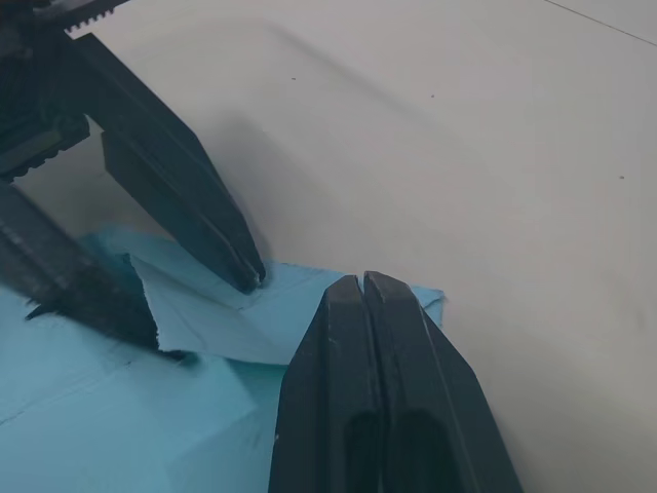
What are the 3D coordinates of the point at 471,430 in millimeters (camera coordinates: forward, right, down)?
(56, 20, 26)

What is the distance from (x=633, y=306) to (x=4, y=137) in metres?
0.163

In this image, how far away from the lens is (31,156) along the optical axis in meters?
0.102

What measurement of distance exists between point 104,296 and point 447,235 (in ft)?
0.297

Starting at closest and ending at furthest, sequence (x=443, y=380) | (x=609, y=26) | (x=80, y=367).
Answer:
(x=443, y=380) < (x=80, y=367) < (x=609, y=26)

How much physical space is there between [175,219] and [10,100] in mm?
48

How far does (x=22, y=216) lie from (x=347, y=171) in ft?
0.305

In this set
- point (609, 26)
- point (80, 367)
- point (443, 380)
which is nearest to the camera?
point (443, 380)

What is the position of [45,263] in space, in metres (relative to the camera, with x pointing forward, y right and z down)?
(0.075, -0.054, 0.004)

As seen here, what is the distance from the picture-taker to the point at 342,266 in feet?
0.379

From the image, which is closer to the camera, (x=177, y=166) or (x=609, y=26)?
(x=177, y=166)

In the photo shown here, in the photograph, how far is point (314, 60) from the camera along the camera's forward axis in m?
0.184

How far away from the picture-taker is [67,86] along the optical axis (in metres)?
0.103

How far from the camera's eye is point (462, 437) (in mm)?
55

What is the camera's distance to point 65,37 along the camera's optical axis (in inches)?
3.87

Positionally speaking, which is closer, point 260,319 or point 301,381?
point 301,381

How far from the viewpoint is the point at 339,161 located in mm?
142

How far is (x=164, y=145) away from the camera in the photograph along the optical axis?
0.342ft

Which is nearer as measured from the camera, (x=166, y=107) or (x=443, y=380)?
(x=443, y=380)

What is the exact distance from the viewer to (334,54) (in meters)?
0.186

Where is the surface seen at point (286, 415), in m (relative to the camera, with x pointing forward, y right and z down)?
(0.061, -0.006, 0.026)

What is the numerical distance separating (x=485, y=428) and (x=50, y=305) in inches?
3.14
